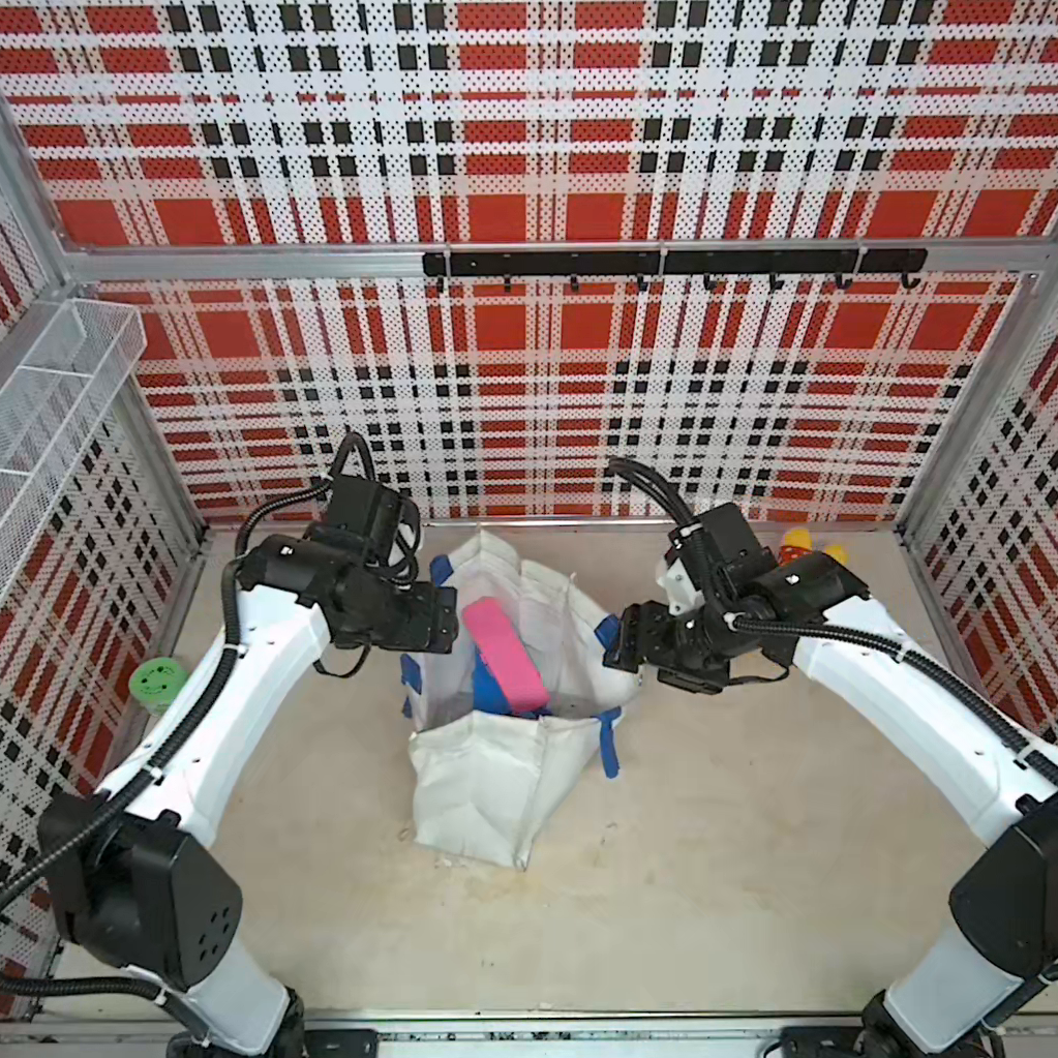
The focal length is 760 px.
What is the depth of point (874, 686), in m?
0.521
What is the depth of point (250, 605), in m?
0.539
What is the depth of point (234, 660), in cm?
50.5
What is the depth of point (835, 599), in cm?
56.0
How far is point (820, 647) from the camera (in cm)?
54.4
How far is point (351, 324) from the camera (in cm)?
100.5
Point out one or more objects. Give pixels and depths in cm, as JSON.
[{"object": "black hook rail", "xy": [699, 269], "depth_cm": 90.9}]
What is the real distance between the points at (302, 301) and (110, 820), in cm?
73.3
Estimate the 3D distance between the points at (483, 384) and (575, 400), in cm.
13.7
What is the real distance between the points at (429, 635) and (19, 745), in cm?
51.3
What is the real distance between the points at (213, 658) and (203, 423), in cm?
72.8
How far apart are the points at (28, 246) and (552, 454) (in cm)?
71.9
